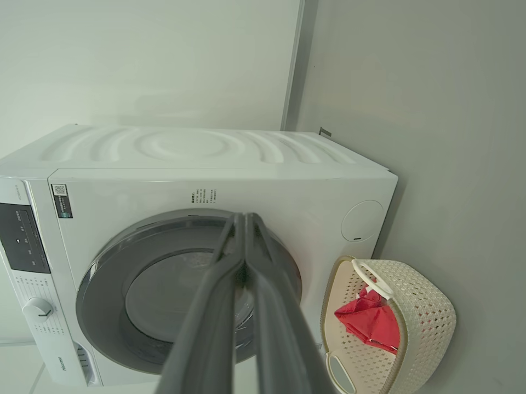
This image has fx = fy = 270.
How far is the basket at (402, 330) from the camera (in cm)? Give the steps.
Physical size ≈ 27.2 cm
Edges: (321, 322), (451, 335)
Size in pixels = √((451 - 321)² + (335 - 322)²) = 131 px
Distance = focal length × physical size / size in pixels = 270 × 27.2 / 131 = 56.1 cm
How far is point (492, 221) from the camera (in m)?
0.40
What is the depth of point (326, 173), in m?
0.53
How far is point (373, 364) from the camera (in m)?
0.60
